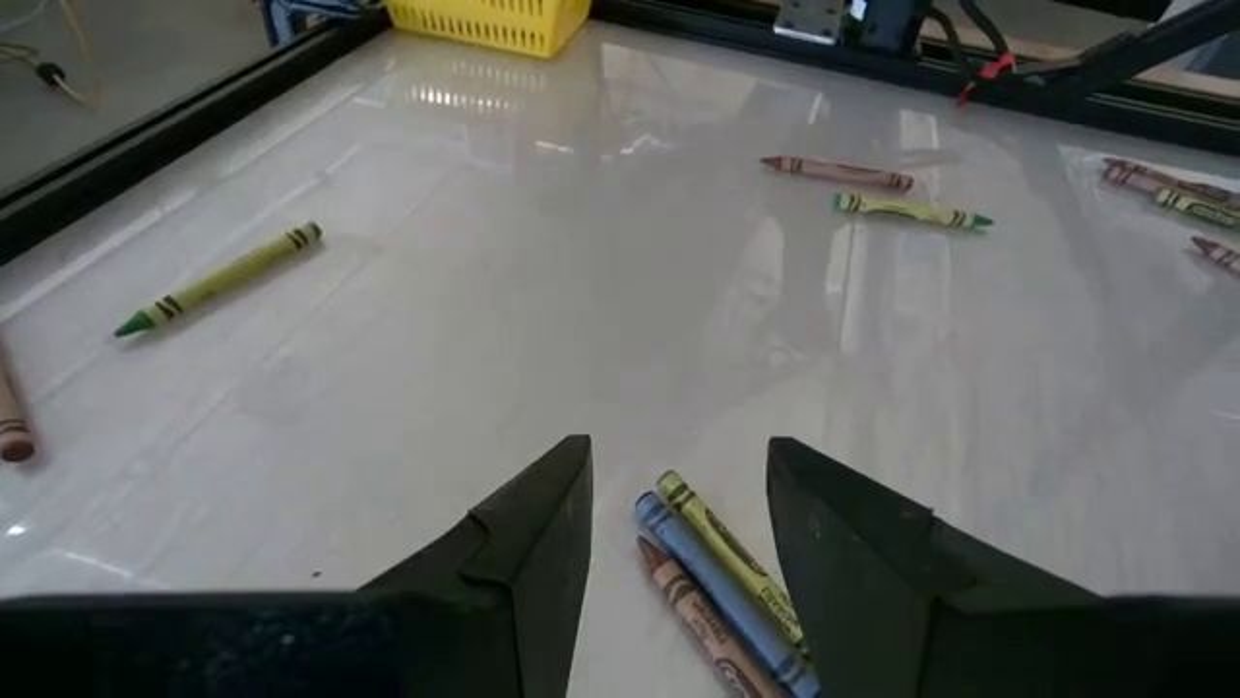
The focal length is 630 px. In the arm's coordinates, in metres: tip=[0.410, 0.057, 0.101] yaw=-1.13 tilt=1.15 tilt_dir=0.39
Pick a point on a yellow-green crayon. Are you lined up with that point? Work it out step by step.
Yellow-green crayon: pixel (303, 235)
Going straight down, the gripper lands at: (625, 674)
Gap right in the image: about -0.153 m
Gap up in the image: about 0.183 m
Image right, in the arm's axes = (cos(yaw), sin(yaw)) = (cos(-1.13), sin(-1.13)) = (0.427, -0.904)
Image up, in the arm's axes = (-sin(yaw), cos(yaw)) = (0.904, 0.427)
Move = gap right * image right + gap up * image up = -0.153 * (0.427, -0.904) + 0.183 * (0.904, 0.427) = (0.100, 0.216) m
Target = tip + move = (0.410, 0.057) + (0.100, 0.216) = (0.510, 0.273) m
Length of the move = sqrt(0.100^2 + 0.216^2) = 0.238 m
Lined up (within 0.02 m)? 0.238 >= 0.02, so no
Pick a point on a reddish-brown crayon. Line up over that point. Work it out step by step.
Reddish-brown crayon: pixel (799, 165)
Going straight down, the gripper lands at: (625, 674)
Gap right in the image: about 0.104 m
Gap up in the image: about 0.288 m
Image right, in the arm's axes = (cos(yaw), sin(yaw)) = (cos(-1.13), sin(-1.13)) = (0.427, -0.904)
Image up, in the arm's axes = (-sin(yaw), cos(yaw)) = (0.904, 0.427)
Move = gap right * image right + gap up * image up = 0.104 * (0.427, -0.904) + 0.288 * (0.904, 0.427) = (0.305, 0.029) m
Target = tip + move = (0.410, 0.057) + (0.305, 0.029) = (0.715, 0.086) m
Length of the move = sqrt(0.305^2 + 0.029^2) = 0.306 m
Lined up to begin with (within 0.02 m)? 0.306 >= 0.02, so no
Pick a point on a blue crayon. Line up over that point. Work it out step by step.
Blue crayon: pixel (777, 656)
Going straight down, the gripper lands at: (625, 674)
Gap right in the image: about 0.044 m
Gap up in the image: about 0.005 m
Image right, in the arm's axes = (cos(yaw), sin(yaw)) = (cos(-1.13), sin(-1.13)) = (0.427, -0.904)
Image up, in the arm's axes = (-sin(yaw), cos(yaw)) = (0.904, 0.427)
Move = gap right * image right + gap up * image up = 0.044 * (0.427, -0.904) + 0.005 * (0.904, 0.427) = (0.023, -0.038) m
Target = tip + move = (0.410, 0.057) + (0.023, -0.038) = (0.433, 0.019) m
Length of the move = sqrt(0.023^2 + (-0.038)^2) = 0.044 m
Lined up to begin with (within 0.02 m)? 0.044 >= 0.02, so no
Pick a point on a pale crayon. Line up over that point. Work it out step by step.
Pale crayon: pixel (849, 202)
Going straight down, the gripper lands at: (625, 674)
Gap right in the image: about 0.127 m
Gap up in the image: about 0.253 m
Image right, in the arm's axes = (cos(yaw), sin(yaw)) = (cos(-1.13), sin(-1.13)) = (0.427, -0.904)
Image up, in the arm's axes = (-sin(yaw), cos(yaw)) = (0.904, 0.427)
Move = gap right * image right + gap up * image up = 0.127 * (0.427, -0.904) + 0.253 * (0.904, 0.427) = (0.283, -0.007) m
Target = tip + move = (0.410, 0.057) + (0.283, -0.007) = (0.693, 0.050) m
Length of the move = sqrt(0.283^2 + (-0.007)^2) = 0.283 m
Lined up to begin with (within 0.02 m)? 0.283 >= 0.02, so no
